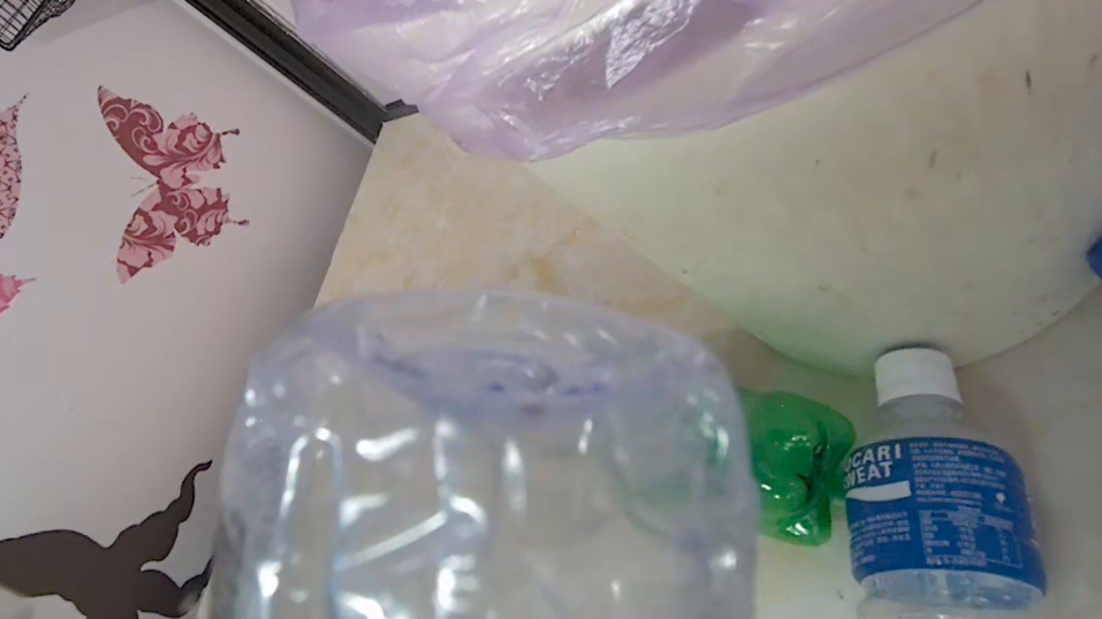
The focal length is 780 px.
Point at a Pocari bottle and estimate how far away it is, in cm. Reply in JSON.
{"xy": [932, 481], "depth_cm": 28.9}
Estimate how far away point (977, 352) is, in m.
0.35
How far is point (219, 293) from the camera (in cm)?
80.6
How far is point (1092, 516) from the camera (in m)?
0.30
